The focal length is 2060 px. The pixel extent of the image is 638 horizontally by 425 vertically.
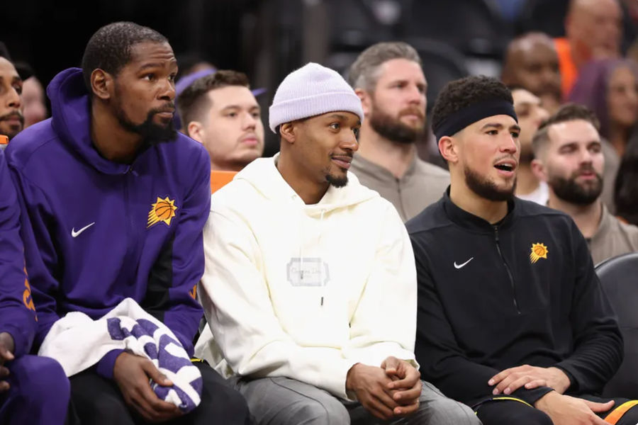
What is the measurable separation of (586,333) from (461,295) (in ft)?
2.01

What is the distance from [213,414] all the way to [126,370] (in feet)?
1.08

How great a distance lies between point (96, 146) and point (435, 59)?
9.80 m

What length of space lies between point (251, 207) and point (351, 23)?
10.1 meters

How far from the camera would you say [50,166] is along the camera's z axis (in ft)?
24.2

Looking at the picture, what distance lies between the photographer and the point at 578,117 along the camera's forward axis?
1136 cm

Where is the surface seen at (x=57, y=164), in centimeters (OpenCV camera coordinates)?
(-94, -17, 739)

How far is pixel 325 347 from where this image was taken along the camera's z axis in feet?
25.8

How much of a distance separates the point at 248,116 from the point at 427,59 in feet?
20.7

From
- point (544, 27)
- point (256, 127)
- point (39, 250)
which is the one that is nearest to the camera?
point (39, 250)

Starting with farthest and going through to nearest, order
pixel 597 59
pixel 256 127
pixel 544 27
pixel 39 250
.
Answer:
pixel 544 27
pixel 597 59
pixel 256 127
pixel 39 250

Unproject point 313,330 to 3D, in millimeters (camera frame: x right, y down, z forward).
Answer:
(-20, 450, 7855)

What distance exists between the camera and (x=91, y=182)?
7.46 m

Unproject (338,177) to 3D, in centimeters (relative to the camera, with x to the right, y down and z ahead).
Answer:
(8, -14, 831)

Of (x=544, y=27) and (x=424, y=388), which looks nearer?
(x=424, y=388)

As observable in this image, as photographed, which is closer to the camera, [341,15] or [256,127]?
[256,127]

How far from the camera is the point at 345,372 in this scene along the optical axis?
7.52 meters

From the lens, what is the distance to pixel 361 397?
24.1ft

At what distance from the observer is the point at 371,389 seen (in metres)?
7.29

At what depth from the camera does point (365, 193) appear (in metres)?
8.49

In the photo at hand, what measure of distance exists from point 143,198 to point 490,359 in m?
1.70

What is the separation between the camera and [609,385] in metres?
9.17
